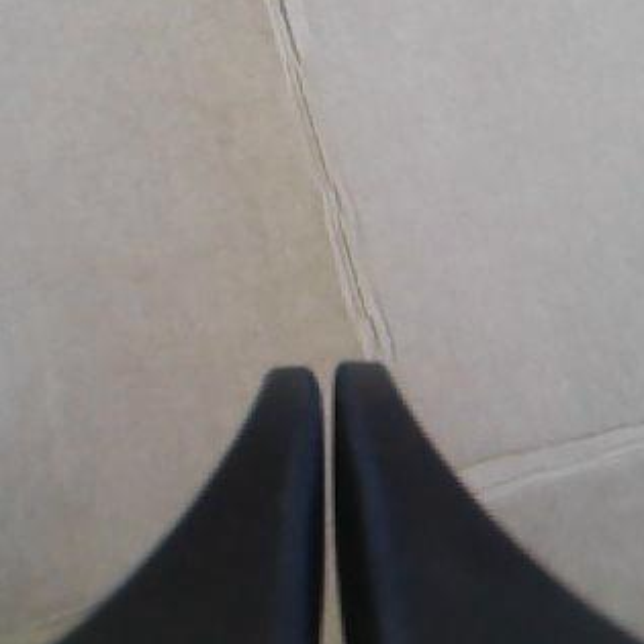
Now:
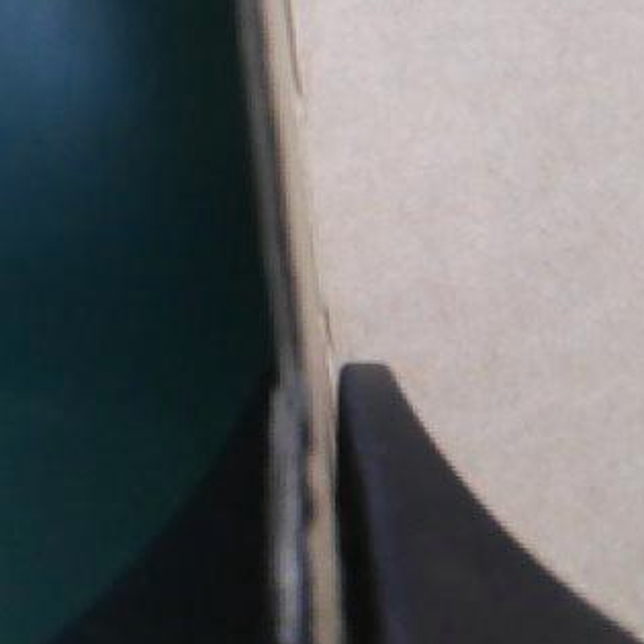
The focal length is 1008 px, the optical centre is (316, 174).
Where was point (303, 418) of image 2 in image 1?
on the gripper
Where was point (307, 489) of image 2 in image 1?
on the gripper
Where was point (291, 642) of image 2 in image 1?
on the gripper
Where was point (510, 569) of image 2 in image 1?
on the gripper
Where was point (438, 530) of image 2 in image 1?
on the gripper
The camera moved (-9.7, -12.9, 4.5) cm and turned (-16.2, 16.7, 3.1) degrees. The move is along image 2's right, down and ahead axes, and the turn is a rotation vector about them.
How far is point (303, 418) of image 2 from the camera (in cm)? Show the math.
Match in image 1: it moves with the camera, so can't triangulate
Estimated depth ≈ 10.1 cm
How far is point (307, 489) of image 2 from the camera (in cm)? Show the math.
Match in image 1: it moves with the camera, so can't triangulate
Estimated depth ≈ 9.2 cm
